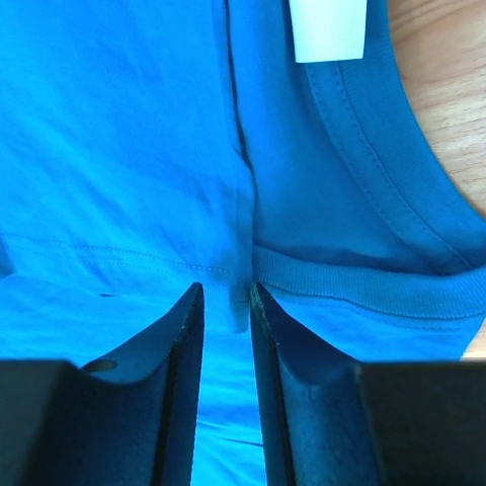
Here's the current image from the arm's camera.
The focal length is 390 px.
Sideways distance, fingertips to the small white label (cm)?
=> right 2.5
whats the distance gripper tips -> the fabric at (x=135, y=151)
Answer in cm. Digits only.
=> 6.3
Tell me the distance between the camera and the small white label. Answer in cm. Digits only.
=> 9.6
